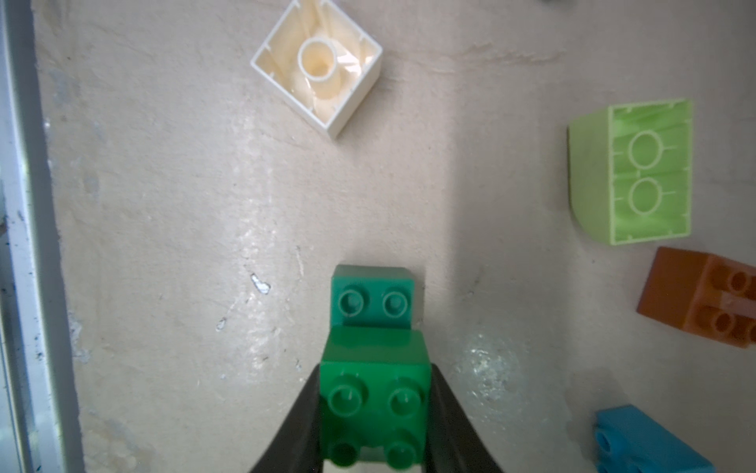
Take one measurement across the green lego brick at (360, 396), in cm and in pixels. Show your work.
True size ≈ 3.2 cm
Endpoints: (320, 395), (427, 400)
Size in the image = √((427 - 320)² + (400 - 395)²) = 107 px
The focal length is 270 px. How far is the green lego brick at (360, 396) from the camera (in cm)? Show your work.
Distance = focal length × true size / size in the image = 270 × 3.2 / 107 = 8.1 cm
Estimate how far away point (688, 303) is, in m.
0.109
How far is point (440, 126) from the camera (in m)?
0.114
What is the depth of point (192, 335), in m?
0.116
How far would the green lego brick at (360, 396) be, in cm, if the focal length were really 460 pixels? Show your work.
Distance = focal length × true size / size in the image = 460 × 3.2 / 107 = 13.8 cm
